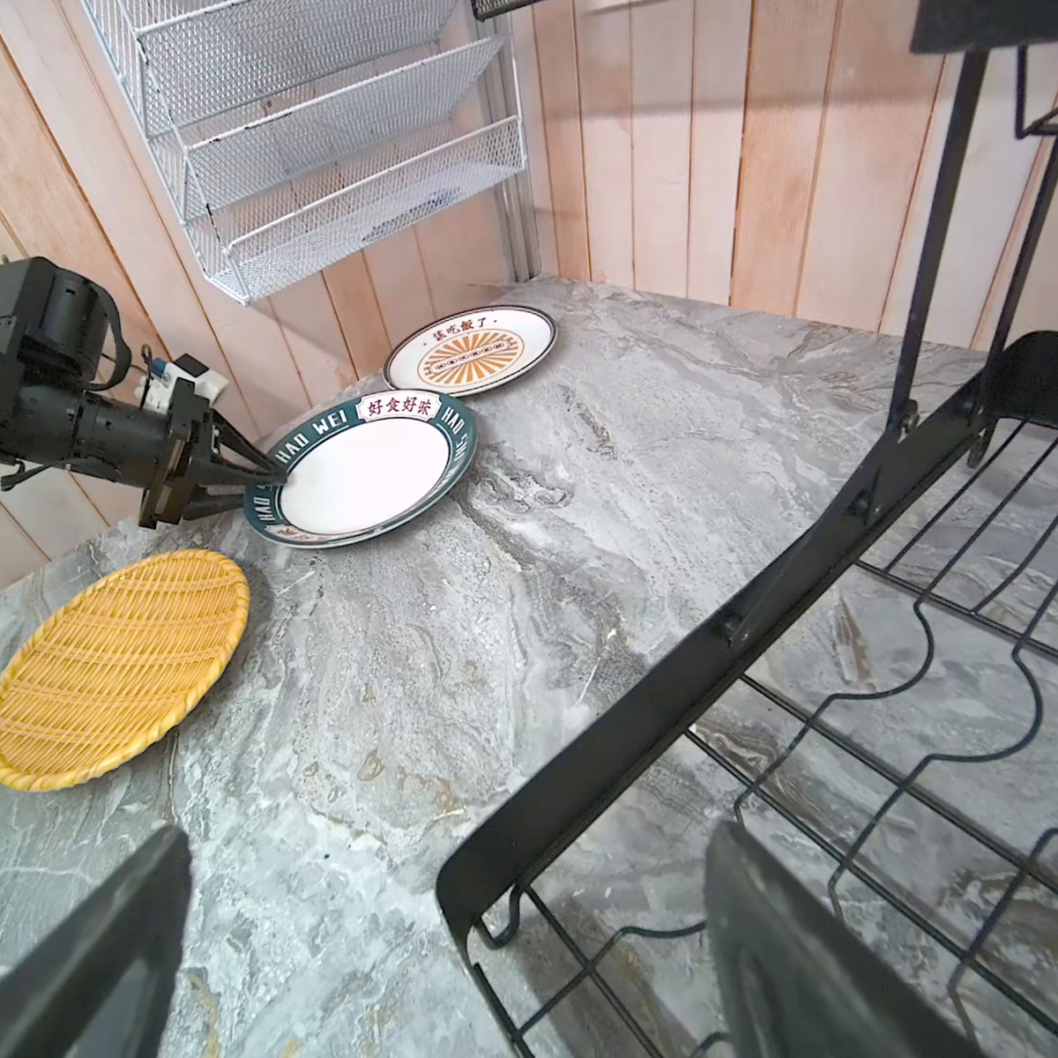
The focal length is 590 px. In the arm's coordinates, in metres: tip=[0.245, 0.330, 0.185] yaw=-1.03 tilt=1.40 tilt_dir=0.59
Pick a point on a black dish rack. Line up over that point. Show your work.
Black dish rack: pixel (738, 631)
Where the gripper would land: below the image
Error right in the image ≈ 0.097 m
Error up in the image ≈ 0.117 m
Image right, in the arm's axes = (cos(yaw), sin(yaw)) = (cos(-1.03), sin(-1.03)) = (0.515, -0.857)
Image up, in the arm's axes = (-sin(yaw), cos(yaw)) = (0.857, 0.515)
Move = error right × image right + error up × image up = 0.097 × (0.515, -0.857) + 0.117 × (0.857, 0.515) = (0.150, -0.023) m
Target = tip + move = (0.245, 0.330) + (0.150, -0.023) = (0.395, 0.307) m
Distance to move = √(0.150² + (-0.023)²) = 0.152 m
Lined up already (within 0.02 m)? 0.152 ≥ 0.02, so no
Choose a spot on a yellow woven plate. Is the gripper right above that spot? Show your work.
Yellow woven plate: pixel (116, 669)
Where the gripper would land: below the image
Error right in the image ≈ -0.266 m
Error up in the image ≈ 0.218 m
Image right, in the arm's axes = (cos(yaw), sin(yaw)) = (cos(-1.03), sin(-1.03)) = (0.515, -0.857)
Image up, in the arm's axes = (-sin(yaw), cos(yaw)) = (0.857, 0.515)
Move = error right × image right + error up × image up = -0.266 × (0.515, -0.857) + 0.218 × (0.857, 0.515) = (0.050, 0.340) m
Target = tip + move = (0.245, 0.330) + (0.050, 0.340) = (0.295, 0.670) m
Distance to move = √(0.050² + 0.340²) = 0.344 m
Lined up (within 0.02 m)? 0.344 ≥ 0.02, so no
